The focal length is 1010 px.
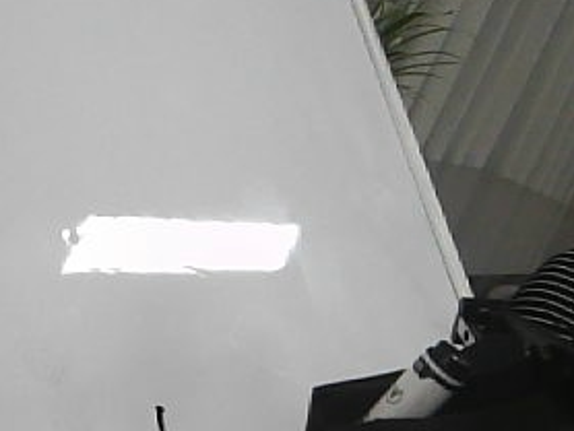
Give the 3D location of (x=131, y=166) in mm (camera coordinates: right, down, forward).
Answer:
(-64, -20, 418)

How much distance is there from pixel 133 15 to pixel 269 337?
0.515ft

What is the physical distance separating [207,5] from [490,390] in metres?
0.276

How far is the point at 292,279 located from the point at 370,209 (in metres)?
0.111

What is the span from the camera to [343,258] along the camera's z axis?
53.3 centimetres

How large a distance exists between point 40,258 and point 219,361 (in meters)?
0.097

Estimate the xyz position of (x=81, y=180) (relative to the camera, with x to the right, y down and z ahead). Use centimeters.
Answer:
(-7.9, -1.4, 38.9)

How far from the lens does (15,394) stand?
32.3 cm

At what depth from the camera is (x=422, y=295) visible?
0.592 metres

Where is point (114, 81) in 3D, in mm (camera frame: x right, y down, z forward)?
(-73, -57, 430)

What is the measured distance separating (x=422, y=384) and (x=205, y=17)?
0.260 m

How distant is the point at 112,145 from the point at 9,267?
88 millimetres

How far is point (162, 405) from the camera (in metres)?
0.377

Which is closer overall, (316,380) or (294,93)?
(316,380)

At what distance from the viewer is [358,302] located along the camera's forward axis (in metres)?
0.528

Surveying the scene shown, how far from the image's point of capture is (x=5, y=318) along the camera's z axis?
0.331m

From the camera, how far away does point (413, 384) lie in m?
0.317

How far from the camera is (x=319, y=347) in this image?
48.3 cm

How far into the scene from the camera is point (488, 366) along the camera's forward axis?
1.070ft
